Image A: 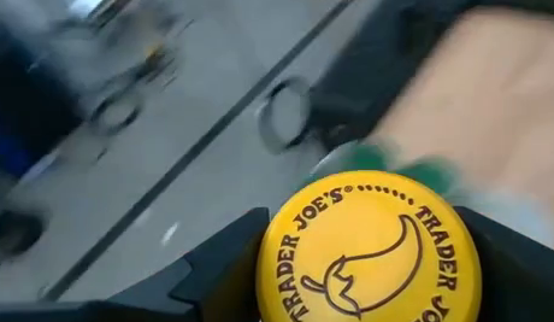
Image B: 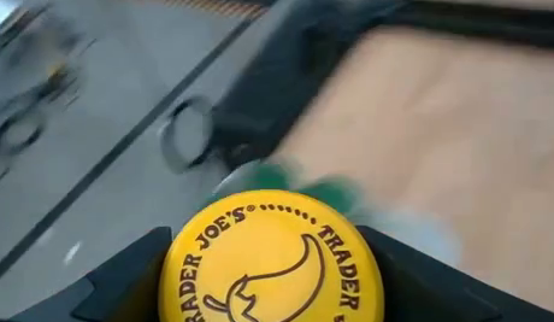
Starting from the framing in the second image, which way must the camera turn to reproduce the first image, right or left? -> left
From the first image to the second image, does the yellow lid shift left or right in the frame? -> left
